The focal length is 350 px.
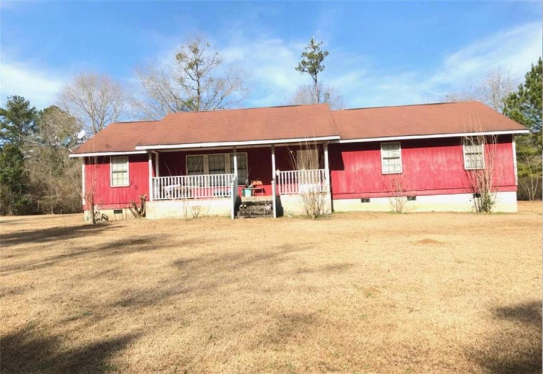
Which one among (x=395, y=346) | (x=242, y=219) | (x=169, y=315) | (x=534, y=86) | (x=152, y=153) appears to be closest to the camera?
(x=395, y=346)

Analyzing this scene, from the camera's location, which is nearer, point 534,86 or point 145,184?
point 145,184

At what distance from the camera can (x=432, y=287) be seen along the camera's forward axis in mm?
4527

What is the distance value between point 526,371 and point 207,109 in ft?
104

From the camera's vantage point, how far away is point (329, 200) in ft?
45.7

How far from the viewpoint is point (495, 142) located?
1435cm

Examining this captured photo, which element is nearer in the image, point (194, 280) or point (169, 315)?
point (169, 315)

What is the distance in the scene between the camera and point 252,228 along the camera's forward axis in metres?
10.9

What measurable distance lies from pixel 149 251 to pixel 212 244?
1.37 meters

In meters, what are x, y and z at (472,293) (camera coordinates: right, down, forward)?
(2.45, 1.30, 4.27)

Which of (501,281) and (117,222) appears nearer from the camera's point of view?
(501,281)

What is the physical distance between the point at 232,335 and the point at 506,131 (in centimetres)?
1523

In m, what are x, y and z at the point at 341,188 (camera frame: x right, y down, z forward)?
(3.07, 0.05, 15.48)

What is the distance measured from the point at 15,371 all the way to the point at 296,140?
40.1ft

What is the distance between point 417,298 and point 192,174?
44.5 ft

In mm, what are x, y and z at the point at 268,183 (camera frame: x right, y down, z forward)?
(-160, -147, 16266)

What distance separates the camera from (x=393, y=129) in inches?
611

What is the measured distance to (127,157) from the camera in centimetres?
1638

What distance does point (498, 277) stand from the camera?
4875 mm

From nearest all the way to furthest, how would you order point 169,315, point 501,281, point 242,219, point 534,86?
point 169,315 < point 501,281 < point 242,219 < point 534,86

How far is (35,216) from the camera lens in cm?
2277

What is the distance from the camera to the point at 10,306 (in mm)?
4223

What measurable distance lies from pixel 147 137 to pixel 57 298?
39.4 feet
